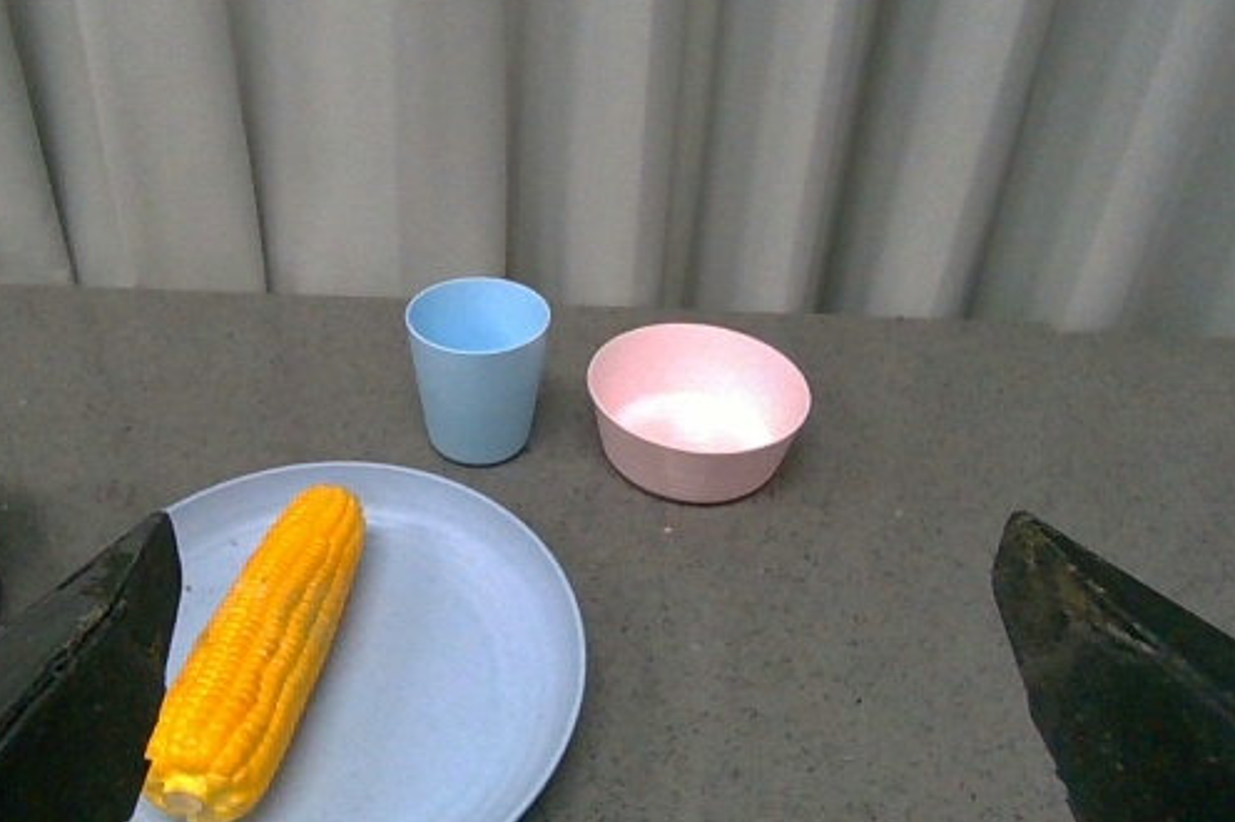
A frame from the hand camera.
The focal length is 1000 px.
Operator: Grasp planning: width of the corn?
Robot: 4.8 cm
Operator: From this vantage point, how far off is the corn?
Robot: 37.7 cm
